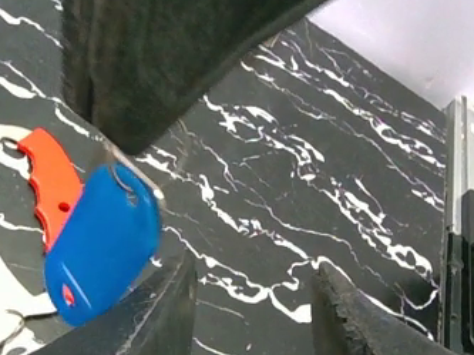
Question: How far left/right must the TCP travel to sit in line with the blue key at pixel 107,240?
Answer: Left: 2.8cm.

